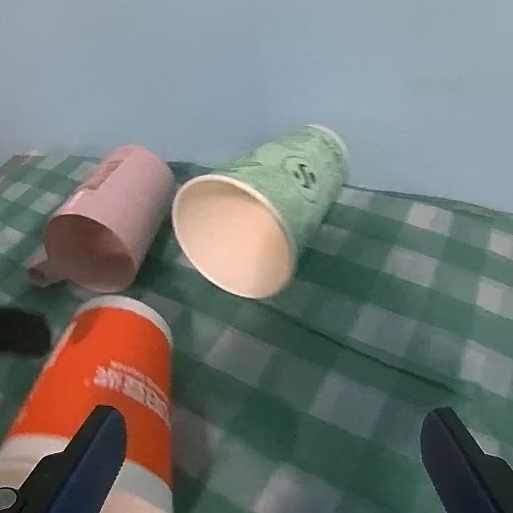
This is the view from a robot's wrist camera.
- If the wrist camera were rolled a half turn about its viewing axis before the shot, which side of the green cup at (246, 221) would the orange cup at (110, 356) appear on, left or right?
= right
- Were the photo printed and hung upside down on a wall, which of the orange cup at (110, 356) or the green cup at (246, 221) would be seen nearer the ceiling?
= the orange cup
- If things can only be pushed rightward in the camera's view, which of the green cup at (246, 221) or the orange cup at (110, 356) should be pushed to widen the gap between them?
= the green cup
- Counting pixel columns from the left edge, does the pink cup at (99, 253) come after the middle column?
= no
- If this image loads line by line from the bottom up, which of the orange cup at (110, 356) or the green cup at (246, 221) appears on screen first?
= the orange cup
